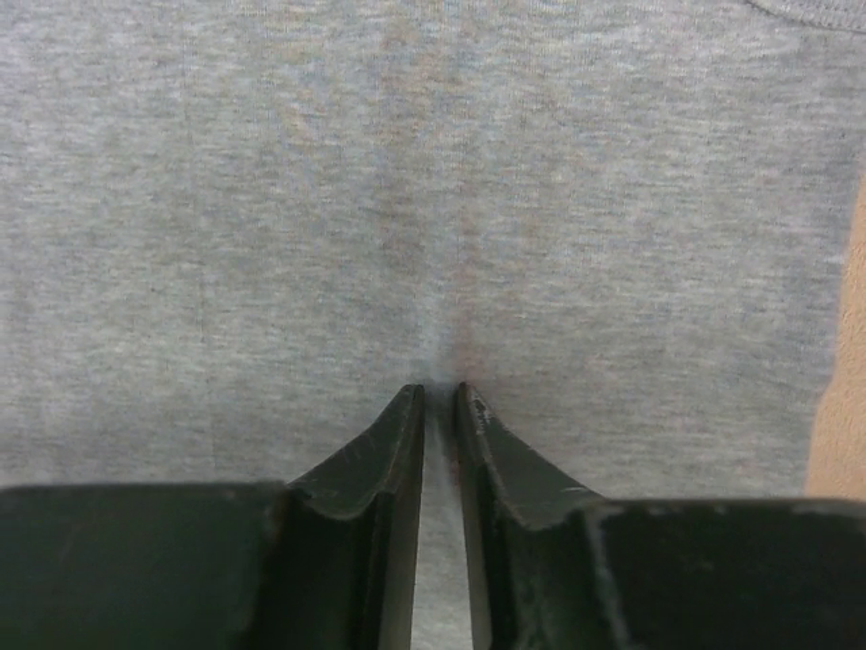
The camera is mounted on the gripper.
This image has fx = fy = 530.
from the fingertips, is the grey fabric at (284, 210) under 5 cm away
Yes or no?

no

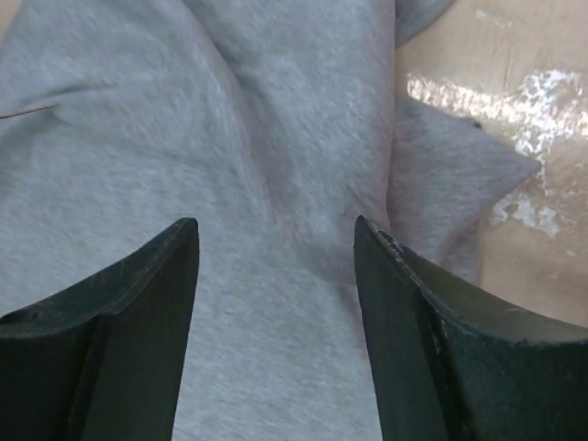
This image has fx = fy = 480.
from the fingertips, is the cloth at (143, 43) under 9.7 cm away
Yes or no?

no

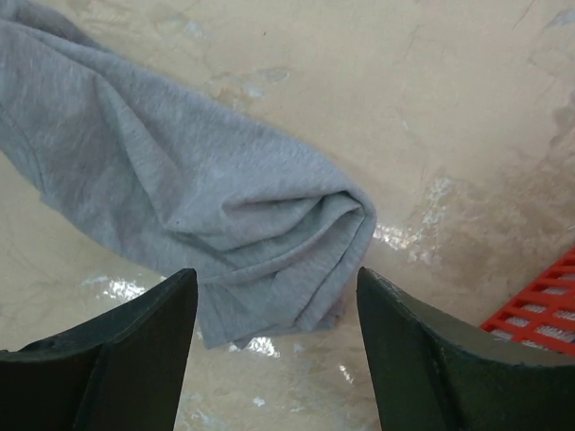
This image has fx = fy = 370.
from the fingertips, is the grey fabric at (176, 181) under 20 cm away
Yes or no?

yes

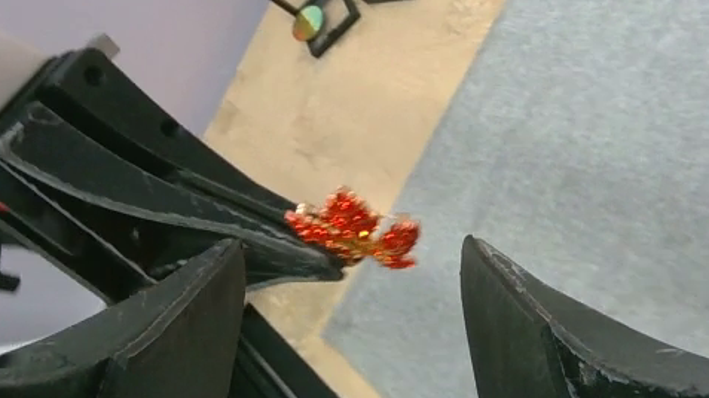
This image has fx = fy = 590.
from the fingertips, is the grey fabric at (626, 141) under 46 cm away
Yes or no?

yes

